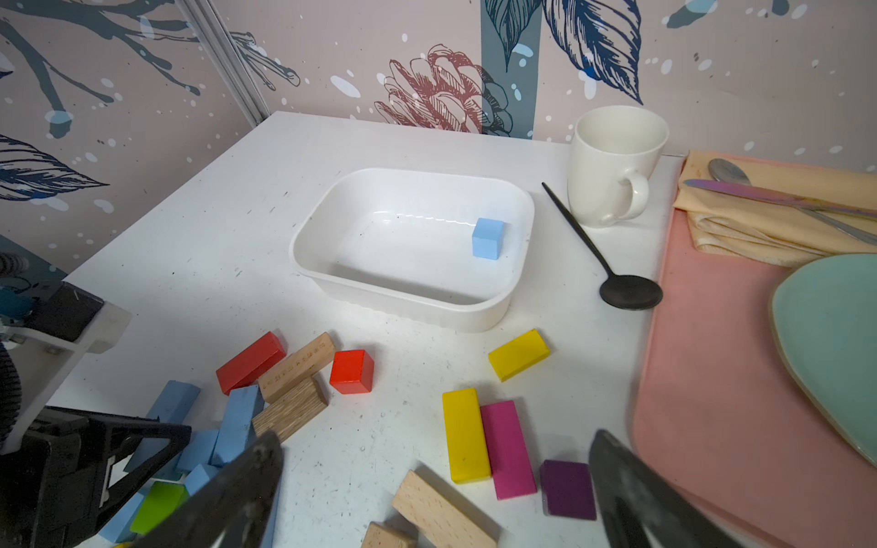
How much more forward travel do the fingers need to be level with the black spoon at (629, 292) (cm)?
18.8 centimeters.
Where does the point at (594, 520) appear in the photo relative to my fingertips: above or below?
Below.
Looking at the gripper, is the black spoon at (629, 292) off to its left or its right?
Right.
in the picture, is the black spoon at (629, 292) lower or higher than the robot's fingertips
Higher.
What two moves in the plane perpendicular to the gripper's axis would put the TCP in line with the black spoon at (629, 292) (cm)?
17.8 centimeters right; 5.7 centimeters down.
